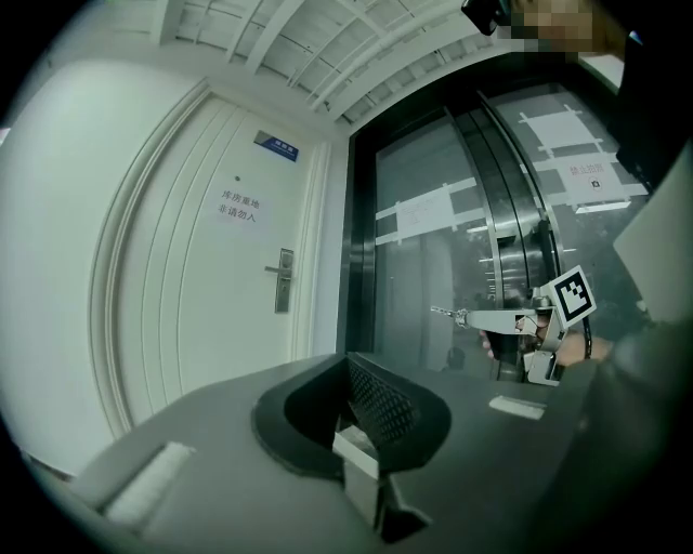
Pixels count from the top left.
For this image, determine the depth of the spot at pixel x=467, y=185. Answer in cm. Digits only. 66.3
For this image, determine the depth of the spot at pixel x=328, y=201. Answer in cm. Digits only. 103.0
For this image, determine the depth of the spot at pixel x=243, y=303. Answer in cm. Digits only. 67.4
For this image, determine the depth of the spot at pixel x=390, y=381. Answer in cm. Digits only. 6.8
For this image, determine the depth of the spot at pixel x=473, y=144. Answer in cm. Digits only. 61.1
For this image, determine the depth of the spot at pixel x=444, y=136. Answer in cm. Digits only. 77.7
